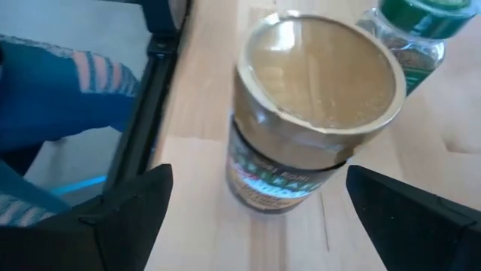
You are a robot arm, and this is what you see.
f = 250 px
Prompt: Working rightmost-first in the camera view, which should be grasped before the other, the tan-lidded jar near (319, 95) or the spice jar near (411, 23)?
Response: the spice jar

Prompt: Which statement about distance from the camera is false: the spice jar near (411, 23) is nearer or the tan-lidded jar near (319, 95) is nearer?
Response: the spice jar is nearer

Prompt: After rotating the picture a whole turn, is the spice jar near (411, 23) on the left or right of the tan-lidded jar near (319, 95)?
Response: right

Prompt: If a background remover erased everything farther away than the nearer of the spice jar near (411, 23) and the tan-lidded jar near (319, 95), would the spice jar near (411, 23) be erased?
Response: yes

